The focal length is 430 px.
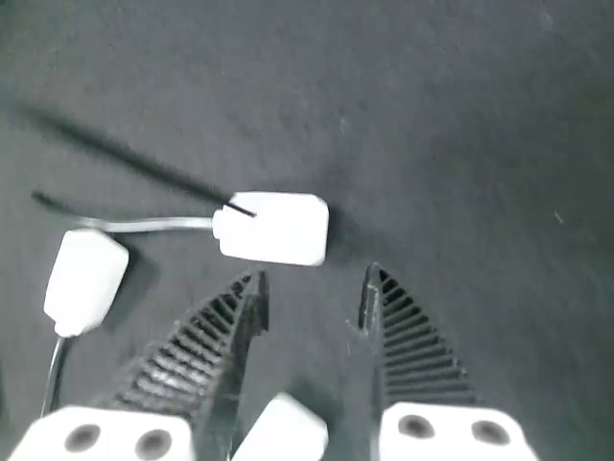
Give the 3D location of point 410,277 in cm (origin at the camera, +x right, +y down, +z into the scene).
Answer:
(4.9, 2.4, 19.7)

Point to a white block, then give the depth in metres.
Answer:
[273, 230], 0.197 metres

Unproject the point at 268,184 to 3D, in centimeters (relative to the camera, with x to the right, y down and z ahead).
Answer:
(-1.7, -2.0, 21.9)

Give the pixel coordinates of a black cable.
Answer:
[126, 158]

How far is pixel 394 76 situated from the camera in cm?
20.5

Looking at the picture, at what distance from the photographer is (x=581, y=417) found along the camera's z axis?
175 mm

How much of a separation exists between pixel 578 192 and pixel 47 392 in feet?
0.946

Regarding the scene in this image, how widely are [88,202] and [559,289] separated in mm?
241

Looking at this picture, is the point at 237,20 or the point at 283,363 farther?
the point at 237,20

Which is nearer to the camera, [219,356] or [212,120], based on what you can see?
[219,356]

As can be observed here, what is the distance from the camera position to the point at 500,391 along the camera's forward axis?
0.184m

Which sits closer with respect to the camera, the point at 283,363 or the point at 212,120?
the point at 283,363

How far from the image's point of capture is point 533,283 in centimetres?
18.3

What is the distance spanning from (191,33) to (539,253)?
20.5cm

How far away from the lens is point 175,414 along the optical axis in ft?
0.266

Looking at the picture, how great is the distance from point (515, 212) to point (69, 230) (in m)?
0.234

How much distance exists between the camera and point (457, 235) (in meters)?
0.193

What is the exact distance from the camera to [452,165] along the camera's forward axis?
195 mm

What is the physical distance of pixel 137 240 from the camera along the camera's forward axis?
23.9 centimetres
